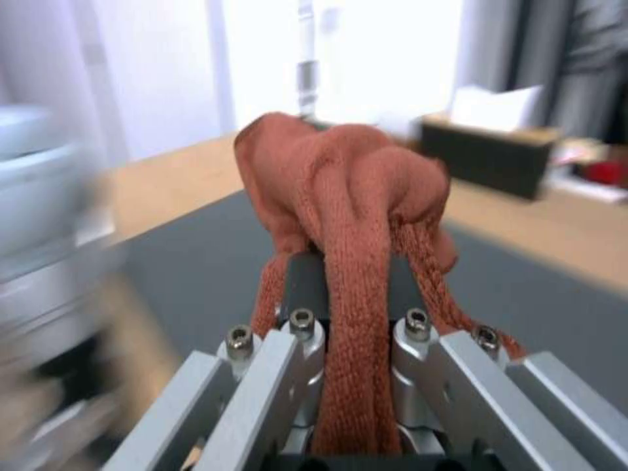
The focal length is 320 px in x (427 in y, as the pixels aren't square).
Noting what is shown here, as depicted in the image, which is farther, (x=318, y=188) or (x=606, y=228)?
(x=606, y=228)

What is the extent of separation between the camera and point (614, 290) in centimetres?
36.7

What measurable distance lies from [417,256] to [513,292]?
0.297m

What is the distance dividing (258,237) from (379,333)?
39.7 centimetres

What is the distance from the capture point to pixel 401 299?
10.5 centimetres

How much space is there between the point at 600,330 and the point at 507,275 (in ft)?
0.310

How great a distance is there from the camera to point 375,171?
0.131 metres

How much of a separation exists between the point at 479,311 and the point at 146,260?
44.5cm

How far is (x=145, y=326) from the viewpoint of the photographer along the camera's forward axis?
1.170ft

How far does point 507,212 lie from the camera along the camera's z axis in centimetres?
51.8

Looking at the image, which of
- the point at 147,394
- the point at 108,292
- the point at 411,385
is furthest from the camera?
the point at 108,292

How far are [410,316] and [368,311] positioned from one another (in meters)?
0.013

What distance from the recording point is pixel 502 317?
1.114 ft

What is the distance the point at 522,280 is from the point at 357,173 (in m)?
0.352

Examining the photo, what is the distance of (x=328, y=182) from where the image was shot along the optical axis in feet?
0.401

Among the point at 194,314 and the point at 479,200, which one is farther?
the point at 479,200

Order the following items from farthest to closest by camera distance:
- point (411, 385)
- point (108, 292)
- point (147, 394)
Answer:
1. point (108, 292)
2. point (147, 394)
3. point (411, 385)

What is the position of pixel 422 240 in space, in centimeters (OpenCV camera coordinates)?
(5.0, 0.1, 14.6)

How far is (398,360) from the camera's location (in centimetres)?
9.2

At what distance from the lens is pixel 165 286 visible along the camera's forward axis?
40.9cm

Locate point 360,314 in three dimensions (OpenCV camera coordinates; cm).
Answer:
(1.4, 1.7, 9.4)

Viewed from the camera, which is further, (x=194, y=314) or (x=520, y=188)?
(x=520, y=188)

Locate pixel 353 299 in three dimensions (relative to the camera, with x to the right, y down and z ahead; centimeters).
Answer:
(1.2, 1.4, 9.6)
